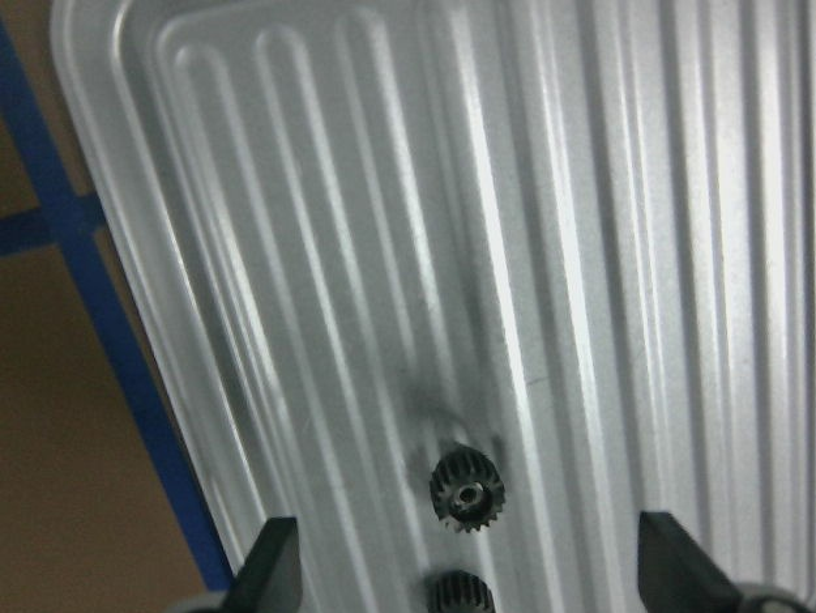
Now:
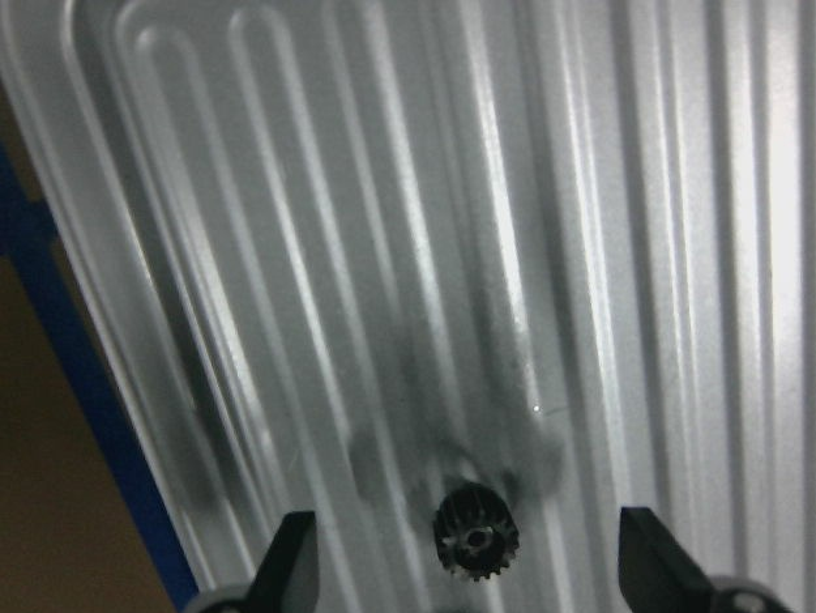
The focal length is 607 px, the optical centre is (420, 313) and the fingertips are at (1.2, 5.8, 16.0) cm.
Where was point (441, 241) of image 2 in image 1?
[436, 230]
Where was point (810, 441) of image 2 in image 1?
[762, 407]
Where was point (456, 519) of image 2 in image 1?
[450, 476]
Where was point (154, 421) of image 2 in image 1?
[185, 393]
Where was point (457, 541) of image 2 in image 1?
[451, 496]
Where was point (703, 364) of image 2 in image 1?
[665, 338]
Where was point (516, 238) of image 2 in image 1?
[501, 227]
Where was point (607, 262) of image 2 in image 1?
[580, 248]
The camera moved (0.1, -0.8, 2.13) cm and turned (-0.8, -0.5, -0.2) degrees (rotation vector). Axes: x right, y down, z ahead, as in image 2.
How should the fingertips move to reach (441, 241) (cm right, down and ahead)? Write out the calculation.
In image 1: (436, 230)
Lens distortion: small
Without the rotation = (436, 230) rotated by (0.8, 0.5, 0.2) degrees = (442, 221)
Shift in y = 221 - 241 = -20 px
Pixels from centre = 221 - 313 = -92 px
Depth = (focal length * move down - pixels from centre * move ahead) / shift = (607 * (-0.8) - (-92) * 2.13) / (-20) = (-485.6 - (-195.96)) / (-20) = -289.64 / (-20) = 14.5 cm
Right of the camera = (x - centre x) * depth / focal length = (441 - 420) * 14.5 / 607 = 0.5 cm
Down from the camera = (y - centre y) * depth / focal length = (241 - 313) * 14.5 / 607 = -1.7 cm
Offset = (right, down, depth) - fingertips = (0.5, -1.7, 14.5) - (1.2, 5.8, 16.0) = (-0.7, -7.5, -1.5) cm
Between the fingers? no
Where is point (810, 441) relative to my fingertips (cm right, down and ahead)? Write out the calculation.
In image 1: (762, 407)
Lens distortion: small
Without the rotation = (762, 407) rotated by (0.8, 0.5, 0.2) degrees = (768, 400)
Shift in x = 768 - 810 = -42 px
Pixels from centre = 768 - 420 = 348 px
Depth = (focal length * move right - pixels from centre * move ahead) / shift = (607 * 0.1 - 348 * 2.13) / (-42) = (60.7 - 741.24) / (-42) = -680.54 / (-42) = 16.2 cm
Right of the camera = (x - centre x) * depth / focal length = (810 - 420) * 16.2 / 607 = 10.4 cm
Down from the camera = (y - centre y) * depth / focal length = (441 - 313) * 16.2 / 607 = 3.4 cm
Offset = (right, down, depth) - fingertips = (10.4, 3.4, 16.2) - (1.2, 5.8, 16.0) = (9.2, -2.4, 0.2) cm
Between the fingers? no
